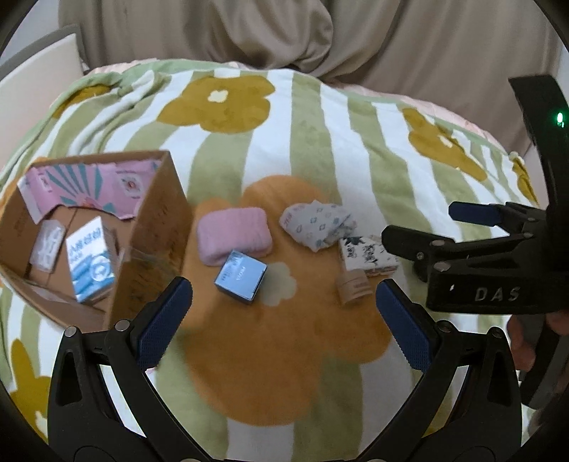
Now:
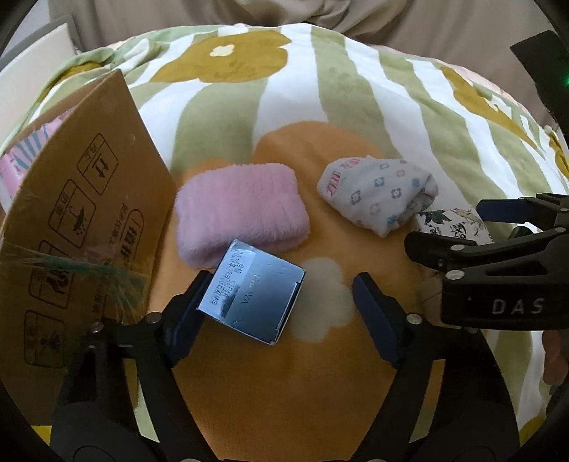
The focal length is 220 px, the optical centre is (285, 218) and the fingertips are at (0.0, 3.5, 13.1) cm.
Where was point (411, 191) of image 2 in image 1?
[332, 226]
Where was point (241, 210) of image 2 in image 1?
[235, 235]
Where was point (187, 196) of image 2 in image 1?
[205, 226]
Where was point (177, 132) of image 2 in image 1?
[190, 177]
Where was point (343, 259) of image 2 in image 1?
[291, 263]
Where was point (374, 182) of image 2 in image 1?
[310, 220]
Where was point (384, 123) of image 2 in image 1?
[335, 172]
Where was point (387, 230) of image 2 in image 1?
[317, 248]
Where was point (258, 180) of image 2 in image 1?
[244, 217]
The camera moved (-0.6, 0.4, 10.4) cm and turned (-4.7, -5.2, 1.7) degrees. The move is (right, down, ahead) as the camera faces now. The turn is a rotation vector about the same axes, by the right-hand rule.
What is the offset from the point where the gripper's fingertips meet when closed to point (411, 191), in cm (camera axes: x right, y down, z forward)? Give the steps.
In image 1: (332, 226)
Lens distortion: too large to triangulate
Estimated depth ≈ 11.3 cm
Right of the camera ≈ 7.4 cm
Down from the camera ≈ -1.5 cm
Offset = (right, down, depth) - fingertips = (7.4, -1.5, 11.3) - (0.0, 3.5, 13.1) = (7.4, -5.0, -1.8) cm
Would closing now pinch that exact spot? no
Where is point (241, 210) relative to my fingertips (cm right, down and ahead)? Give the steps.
In image 1: (235, 235)
Lens distortion: too large to triangulate
Estimated depth ≈ 11.2 cm
Right of the camera = (x - centre x) · depth / focal length = (241 - 285) · 11.2 / 220 = -2.2 cm
Down from the camera = (y - centre y) · depth / focal length = (210 - 218) · 11.2 / 220 = -0.4 cm
Offset = (right, down, depth) - fingertips = (-2.2, -0.4, 11.2) - (0.0, 3.5, 13.1) = (-2.2, -3.9, -1.9) cm
Would closing now pinch that exact spot? no
